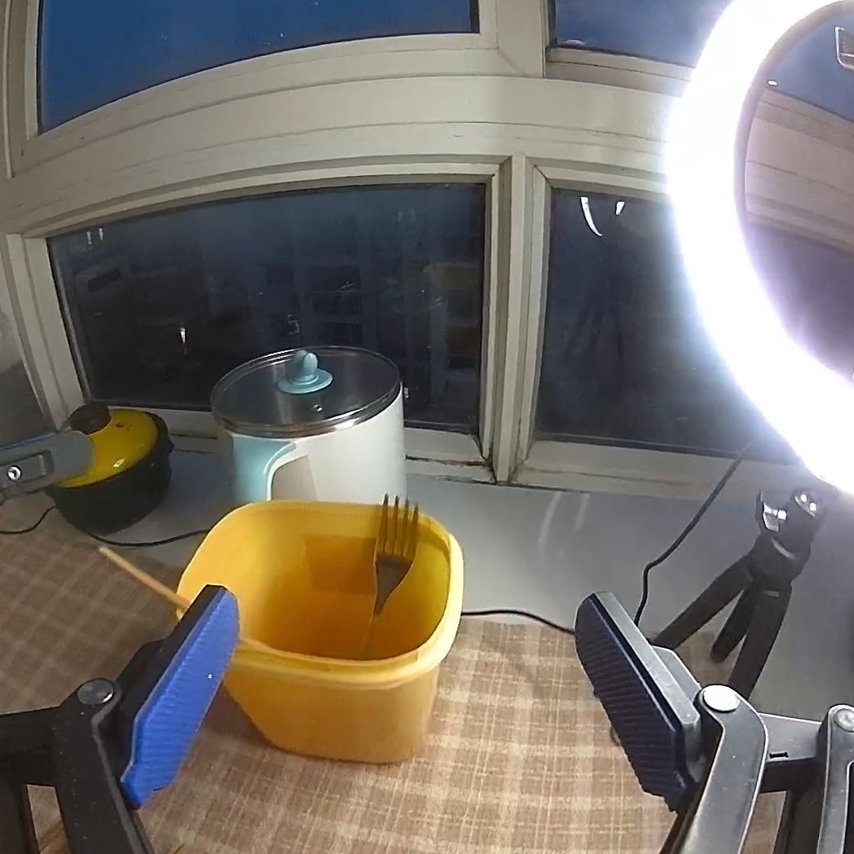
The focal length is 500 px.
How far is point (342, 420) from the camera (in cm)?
37.5
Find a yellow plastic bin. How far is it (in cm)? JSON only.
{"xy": [297, 563], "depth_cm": 31.7}
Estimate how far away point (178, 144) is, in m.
0.412
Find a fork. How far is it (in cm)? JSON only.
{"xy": [400, 522], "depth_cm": 29.0}
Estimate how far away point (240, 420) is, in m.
0.371
